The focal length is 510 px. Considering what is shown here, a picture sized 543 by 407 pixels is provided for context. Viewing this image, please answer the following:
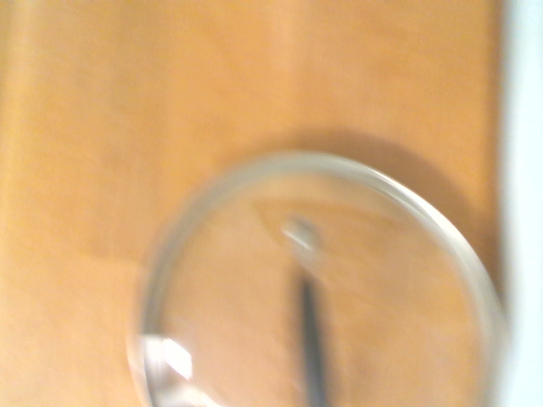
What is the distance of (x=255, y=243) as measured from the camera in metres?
0.270

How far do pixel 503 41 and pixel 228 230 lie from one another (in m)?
0.173

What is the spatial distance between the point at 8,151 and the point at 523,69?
276 mm

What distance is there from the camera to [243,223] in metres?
0.271

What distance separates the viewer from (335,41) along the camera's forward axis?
274 mm

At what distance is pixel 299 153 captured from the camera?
0.270 metres

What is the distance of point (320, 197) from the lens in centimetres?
26.9

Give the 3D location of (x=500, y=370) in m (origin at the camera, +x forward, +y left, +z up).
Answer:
(0.258, -0.113, -0.086)

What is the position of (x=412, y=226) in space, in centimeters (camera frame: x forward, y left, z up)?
(26.5, -7.2, -1.4)

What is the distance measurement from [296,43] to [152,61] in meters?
0.079

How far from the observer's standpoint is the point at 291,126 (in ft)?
0.890

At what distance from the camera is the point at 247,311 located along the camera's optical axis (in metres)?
0.269

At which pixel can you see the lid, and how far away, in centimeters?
(356, 287), 26.5 centimeters

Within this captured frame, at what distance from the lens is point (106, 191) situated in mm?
276

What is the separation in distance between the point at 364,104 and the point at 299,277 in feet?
0.317
